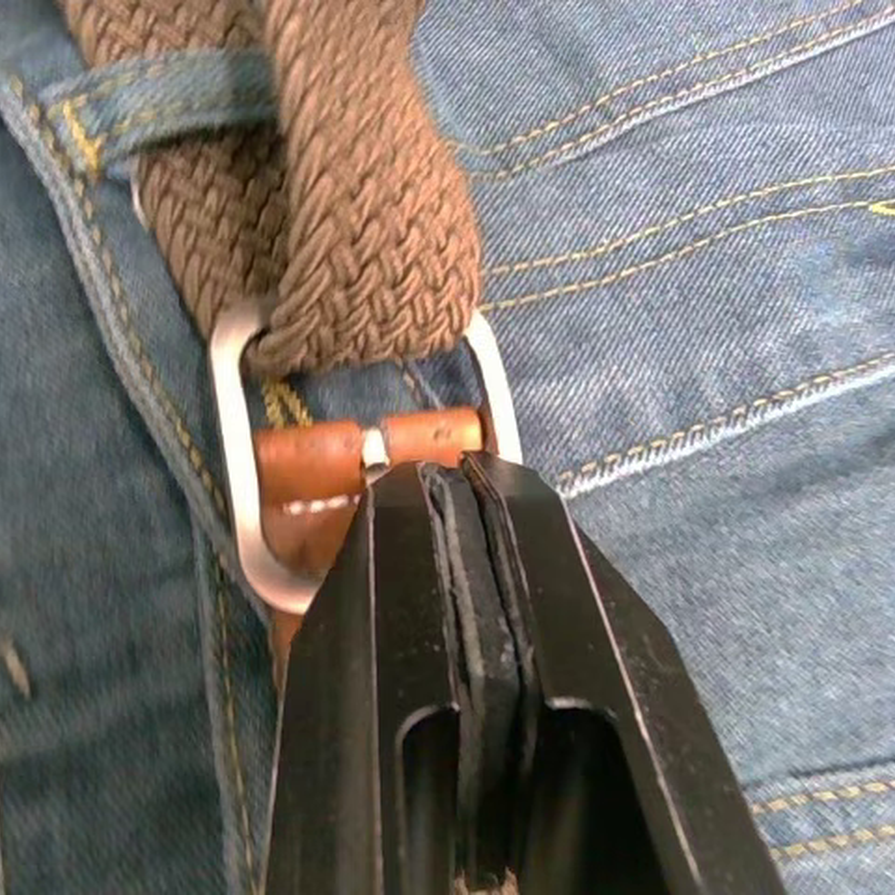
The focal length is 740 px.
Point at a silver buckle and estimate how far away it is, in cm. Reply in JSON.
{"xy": [286, 592], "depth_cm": 9.7}
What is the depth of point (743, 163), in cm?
14.8
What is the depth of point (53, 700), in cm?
9.8
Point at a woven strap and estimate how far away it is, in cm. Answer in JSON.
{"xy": [340, 219], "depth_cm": 9.5}
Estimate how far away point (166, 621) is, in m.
0.10
